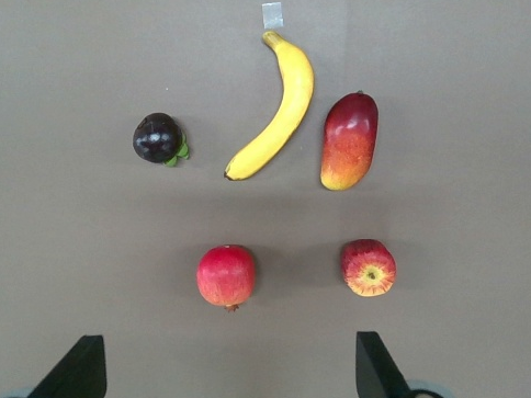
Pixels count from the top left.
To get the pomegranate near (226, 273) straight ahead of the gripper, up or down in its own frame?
Down.
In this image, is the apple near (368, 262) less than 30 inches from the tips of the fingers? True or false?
True.
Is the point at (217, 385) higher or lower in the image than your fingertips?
Lower.
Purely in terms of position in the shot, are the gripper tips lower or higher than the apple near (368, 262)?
Lower.
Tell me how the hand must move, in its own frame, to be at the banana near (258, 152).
0.3 inches to the right, 2.6 inches up and 14.6 inches forward.
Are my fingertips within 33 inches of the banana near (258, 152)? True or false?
True.
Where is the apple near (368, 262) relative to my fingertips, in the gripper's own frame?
5.6 inches to the right, 2.6 inches down and 13.8 inches forward.
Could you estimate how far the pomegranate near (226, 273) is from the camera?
20.8 inches.
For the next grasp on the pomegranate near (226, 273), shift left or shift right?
Left.
